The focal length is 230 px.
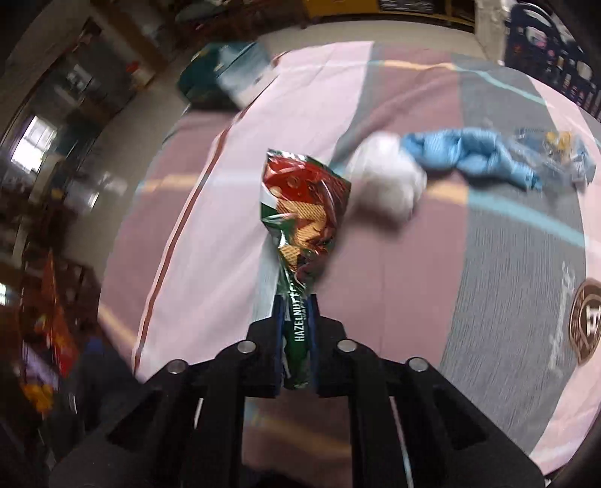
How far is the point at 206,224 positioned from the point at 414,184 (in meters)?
0.188

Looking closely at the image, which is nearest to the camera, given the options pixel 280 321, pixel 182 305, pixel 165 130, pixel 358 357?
pixel 358 357

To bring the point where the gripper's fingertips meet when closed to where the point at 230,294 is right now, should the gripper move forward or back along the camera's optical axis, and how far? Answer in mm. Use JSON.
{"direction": "forward", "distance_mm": 50}

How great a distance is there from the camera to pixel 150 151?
5.097 ft

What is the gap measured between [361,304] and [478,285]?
0.087 m

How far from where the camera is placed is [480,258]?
127 mm

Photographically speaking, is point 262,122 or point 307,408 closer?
point 307,408

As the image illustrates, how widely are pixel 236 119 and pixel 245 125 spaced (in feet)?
0.086

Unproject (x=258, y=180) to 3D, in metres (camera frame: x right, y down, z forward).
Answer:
(-0.037, -0.060, 0.211)

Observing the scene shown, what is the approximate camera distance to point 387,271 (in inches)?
5.83

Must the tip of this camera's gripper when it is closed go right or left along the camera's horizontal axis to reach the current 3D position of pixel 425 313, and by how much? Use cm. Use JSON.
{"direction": "right", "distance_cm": 8.2}

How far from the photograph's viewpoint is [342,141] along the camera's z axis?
0.191 m

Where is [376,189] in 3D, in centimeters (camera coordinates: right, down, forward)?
(5.2, -3.6, 14.4)

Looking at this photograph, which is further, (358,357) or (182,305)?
(182,305)

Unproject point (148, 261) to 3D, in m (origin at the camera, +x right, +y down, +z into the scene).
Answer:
(-0.178, 0.022, 0.233)

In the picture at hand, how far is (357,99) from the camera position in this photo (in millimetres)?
210

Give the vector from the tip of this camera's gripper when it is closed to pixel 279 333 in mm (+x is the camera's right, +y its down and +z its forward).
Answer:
(-9, 1, -38)

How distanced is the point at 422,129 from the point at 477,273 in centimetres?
13.6

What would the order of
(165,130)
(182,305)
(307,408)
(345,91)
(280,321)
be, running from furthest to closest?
(165,130) > (345,91) > (182,305) > (307,408) > (280,321)

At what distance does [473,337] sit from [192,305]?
227 mm

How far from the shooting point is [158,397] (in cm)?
5.1

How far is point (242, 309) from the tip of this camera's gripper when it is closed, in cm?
6.4

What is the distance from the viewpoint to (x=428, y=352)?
0.120 m

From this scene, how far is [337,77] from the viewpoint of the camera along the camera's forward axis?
0.234m

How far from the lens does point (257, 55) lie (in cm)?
23.4

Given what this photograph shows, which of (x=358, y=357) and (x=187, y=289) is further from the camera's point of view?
(x=187, y=289)

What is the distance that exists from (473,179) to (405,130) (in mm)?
76
